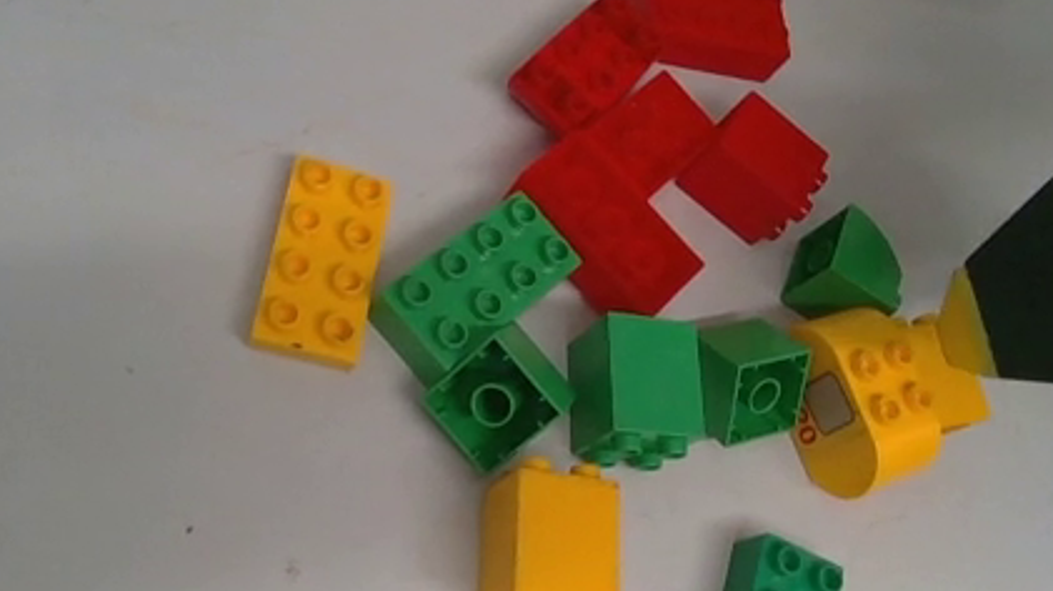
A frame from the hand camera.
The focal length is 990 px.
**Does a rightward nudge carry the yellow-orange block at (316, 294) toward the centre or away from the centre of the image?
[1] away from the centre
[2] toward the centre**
2

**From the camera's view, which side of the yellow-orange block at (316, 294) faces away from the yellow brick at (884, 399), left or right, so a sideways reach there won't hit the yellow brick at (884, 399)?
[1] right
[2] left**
2

